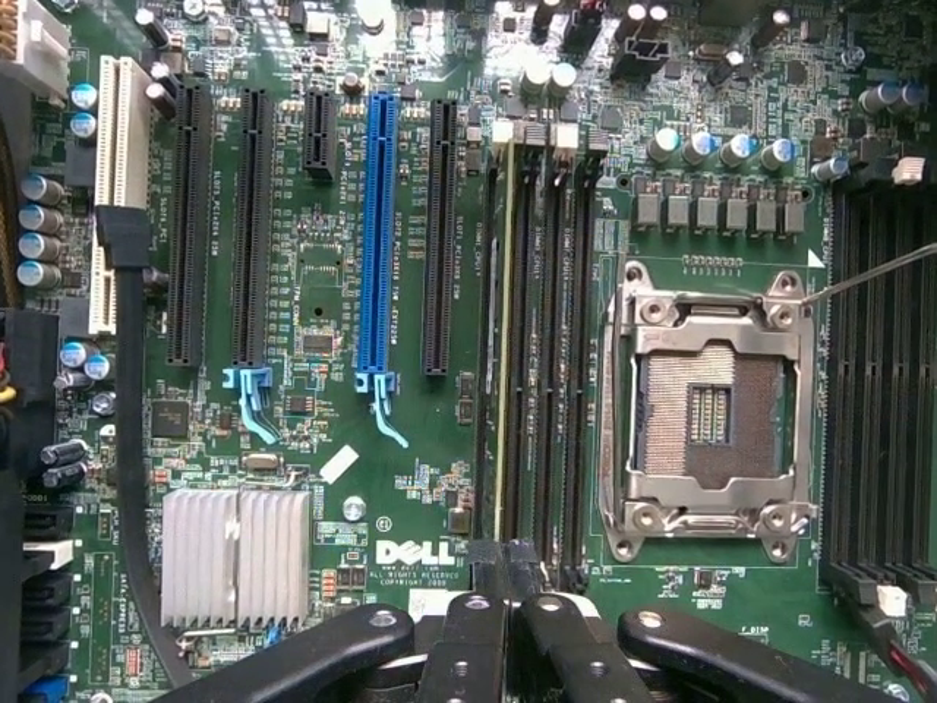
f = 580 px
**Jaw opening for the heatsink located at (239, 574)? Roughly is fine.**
2 in

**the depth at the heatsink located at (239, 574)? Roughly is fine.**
7 in

